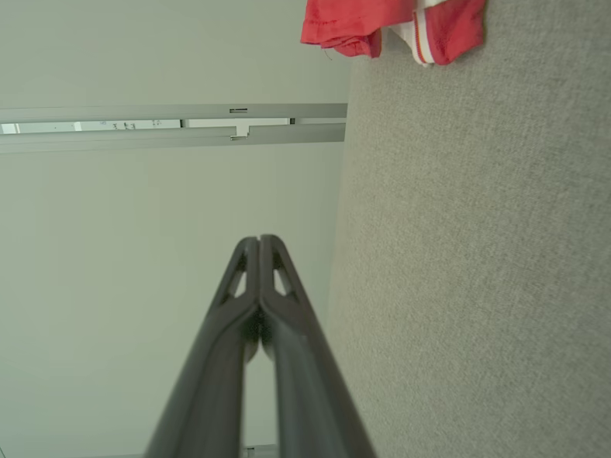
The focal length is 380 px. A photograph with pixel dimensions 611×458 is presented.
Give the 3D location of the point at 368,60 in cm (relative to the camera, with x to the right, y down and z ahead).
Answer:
(5.9, -15.9, 36.6)

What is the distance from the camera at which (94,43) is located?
2.004ft

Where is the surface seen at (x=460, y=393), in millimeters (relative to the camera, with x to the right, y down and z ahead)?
(89, 96, 242)

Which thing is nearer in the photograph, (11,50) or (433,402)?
(433,402)

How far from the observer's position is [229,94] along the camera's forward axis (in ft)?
2.340

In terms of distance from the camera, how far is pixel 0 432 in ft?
3.028

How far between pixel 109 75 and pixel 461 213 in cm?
65.9

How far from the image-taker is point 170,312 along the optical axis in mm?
875

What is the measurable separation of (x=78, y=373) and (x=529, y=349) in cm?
101.3

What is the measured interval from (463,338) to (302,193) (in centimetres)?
60.6

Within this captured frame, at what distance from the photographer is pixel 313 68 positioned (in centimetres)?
72.4

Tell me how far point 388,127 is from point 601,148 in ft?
0.585

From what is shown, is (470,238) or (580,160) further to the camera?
(470,238)

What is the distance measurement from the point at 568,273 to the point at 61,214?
0.805m

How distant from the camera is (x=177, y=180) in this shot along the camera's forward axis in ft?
2.433

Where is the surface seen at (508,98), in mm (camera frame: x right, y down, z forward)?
(95, -62, 193)

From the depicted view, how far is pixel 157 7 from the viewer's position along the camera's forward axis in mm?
613

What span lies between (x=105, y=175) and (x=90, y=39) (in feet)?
0.813

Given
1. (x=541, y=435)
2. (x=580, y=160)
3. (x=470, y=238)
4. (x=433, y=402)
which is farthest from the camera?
(x=433, y=402)

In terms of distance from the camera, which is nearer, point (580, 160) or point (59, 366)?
point (580, 160)

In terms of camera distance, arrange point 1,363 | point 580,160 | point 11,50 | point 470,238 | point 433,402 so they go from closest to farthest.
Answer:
point 580,160 < point 470,238 < point 433,402 < point 11,50 < point 1,363

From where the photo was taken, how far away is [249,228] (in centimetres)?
82.2

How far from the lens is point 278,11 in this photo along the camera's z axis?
2.176 feet
